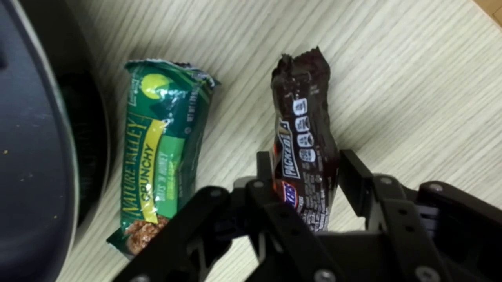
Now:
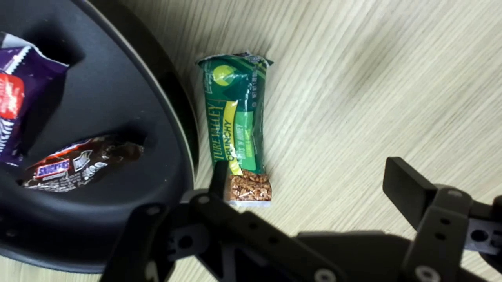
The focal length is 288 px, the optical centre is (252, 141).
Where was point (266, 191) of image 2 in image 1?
hidden
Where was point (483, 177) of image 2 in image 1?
hidden
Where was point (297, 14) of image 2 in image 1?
[259, 37]
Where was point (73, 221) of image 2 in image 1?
out of view
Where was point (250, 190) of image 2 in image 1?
hidden
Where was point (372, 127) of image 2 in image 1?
hidden
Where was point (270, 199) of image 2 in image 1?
hidden
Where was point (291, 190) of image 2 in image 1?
hidden
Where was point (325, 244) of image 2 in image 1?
on the gripper
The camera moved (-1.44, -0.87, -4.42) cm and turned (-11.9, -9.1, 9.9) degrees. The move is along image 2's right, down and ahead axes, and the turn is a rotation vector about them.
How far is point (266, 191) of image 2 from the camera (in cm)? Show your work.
Same point in image 1: hidden, so can't triangulate
Estimated depth ≈ 24.2 cm
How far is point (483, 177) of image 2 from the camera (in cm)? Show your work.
Same point in image 1: hidden, so can't triangulate
Estimated depth ≈ 22.8 cm
